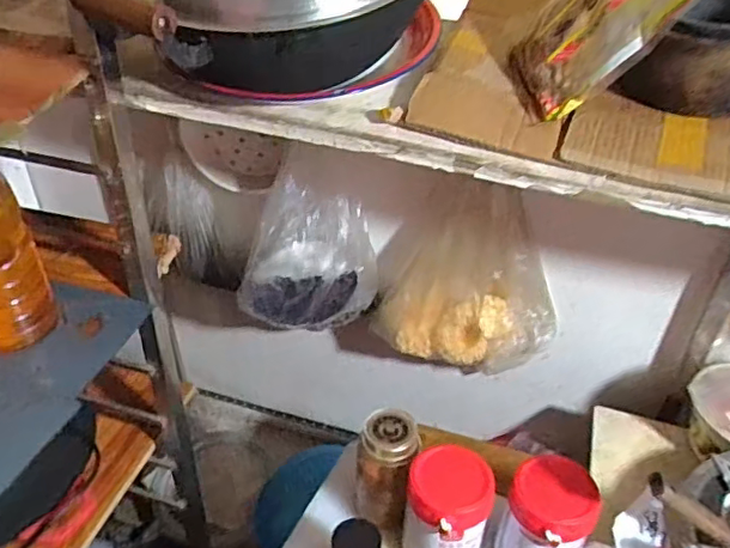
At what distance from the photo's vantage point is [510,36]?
0.806 metres

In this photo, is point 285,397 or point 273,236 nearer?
point 273,236

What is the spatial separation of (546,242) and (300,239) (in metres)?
0.364

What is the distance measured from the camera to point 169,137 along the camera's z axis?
109.4cm

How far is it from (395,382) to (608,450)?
474 mm

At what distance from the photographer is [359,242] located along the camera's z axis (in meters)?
1.023

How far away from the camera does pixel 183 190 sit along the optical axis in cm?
112.9

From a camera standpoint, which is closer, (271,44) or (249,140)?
(271,44)

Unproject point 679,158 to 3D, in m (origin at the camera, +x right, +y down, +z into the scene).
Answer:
(0.317, -0.116, 0.672)

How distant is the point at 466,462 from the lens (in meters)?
0.797

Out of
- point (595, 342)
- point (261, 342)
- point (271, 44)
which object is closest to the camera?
point (271, 44)

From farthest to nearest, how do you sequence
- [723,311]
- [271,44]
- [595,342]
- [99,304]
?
1. [595,342]
2. [723,311]
3. [99,304]
4. [271,44]

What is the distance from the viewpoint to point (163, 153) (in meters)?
1.112

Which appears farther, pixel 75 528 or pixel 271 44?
pixel 75 528

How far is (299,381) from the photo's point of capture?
1.452 metres

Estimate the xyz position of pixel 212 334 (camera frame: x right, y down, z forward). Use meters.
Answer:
(-0.333, 0.132, 1.456)

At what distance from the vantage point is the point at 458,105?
0.728 m

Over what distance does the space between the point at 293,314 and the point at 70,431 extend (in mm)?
408

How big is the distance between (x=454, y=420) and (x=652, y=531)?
21.06 inches

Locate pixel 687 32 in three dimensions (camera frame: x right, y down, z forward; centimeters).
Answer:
(34.8, -26.0, 71.9)

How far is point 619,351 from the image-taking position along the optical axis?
1.082 meters

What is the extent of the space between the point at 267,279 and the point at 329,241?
11.3cm

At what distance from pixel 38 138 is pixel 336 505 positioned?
83.2cm
